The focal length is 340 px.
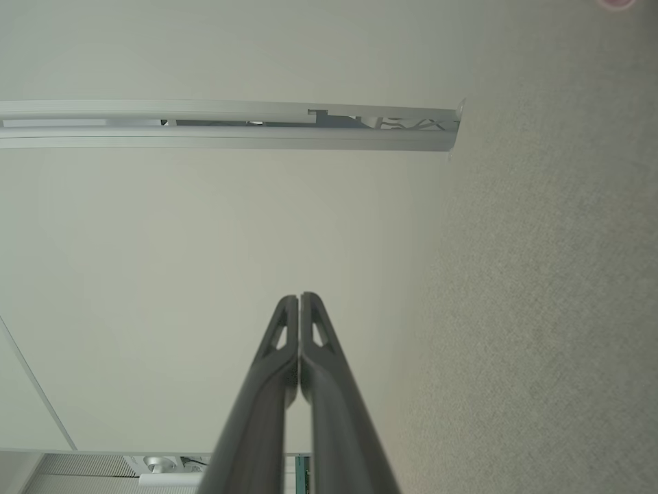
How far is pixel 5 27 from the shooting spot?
0.360 m

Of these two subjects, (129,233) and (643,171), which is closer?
(643,171)

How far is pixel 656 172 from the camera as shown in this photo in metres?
0.155

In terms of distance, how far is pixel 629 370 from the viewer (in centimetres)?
16.2

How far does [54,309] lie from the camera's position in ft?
1.918

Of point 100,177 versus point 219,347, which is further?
point 219,347

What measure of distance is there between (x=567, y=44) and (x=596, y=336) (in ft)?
0.571

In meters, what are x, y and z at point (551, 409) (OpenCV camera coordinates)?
(0.132, 0.097, 0.210)

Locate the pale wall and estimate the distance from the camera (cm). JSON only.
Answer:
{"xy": [167, 226], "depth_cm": 52.1}

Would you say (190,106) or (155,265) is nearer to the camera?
(190,106)

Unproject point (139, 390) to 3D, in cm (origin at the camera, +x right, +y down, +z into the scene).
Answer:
(-43.4, 33.1, 73.1)

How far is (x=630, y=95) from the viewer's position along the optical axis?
170 mm

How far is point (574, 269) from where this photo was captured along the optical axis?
0.199 meters

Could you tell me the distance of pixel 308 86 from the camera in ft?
1.464

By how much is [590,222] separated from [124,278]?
62.9cm

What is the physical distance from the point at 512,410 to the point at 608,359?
0.096 meters

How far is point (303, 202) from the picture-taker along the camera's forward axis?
20.77 inches

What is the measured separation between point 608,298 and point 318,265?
446 millimetres
